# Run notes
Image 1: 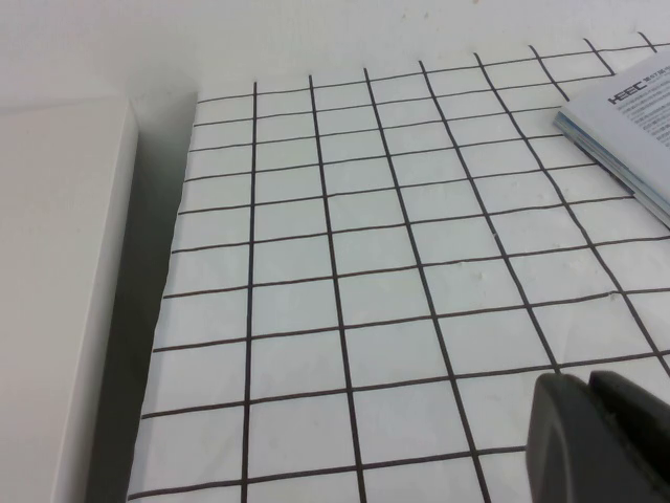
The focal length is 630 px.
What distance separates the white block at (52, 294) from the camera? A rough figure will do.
37 cm
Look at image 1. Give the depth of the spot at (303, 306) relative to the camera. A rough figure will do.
35 cm
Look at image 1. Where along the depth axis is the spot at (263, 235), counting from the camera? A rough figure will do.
40 cm
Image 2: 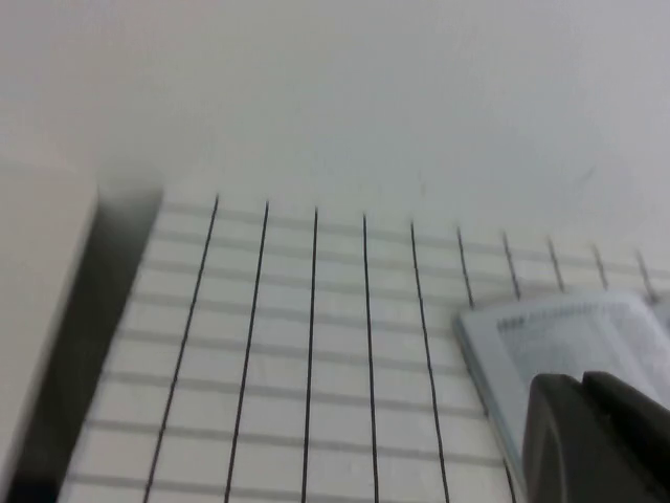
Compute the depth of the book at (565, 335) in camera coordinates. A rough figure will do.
60 cm
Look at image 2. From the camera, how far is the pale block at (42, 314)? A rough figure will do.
50 cm
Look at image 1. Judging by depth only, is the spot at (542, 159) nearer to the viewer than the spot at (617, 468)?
no
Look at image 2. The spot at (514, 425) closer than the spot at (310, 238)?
yes
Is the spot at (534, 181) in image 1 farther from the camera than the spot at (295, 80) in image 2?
no
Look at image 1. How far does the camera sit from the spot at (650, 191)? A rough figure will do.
40 cm
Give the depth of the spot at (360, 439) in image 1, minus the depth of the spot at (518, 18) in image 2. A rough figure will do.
-23 cm
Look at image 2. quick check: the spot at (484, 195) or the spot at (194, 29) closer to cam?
the spot at (194, 29)
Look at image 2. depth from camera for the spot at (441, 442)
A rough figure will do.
48 cm
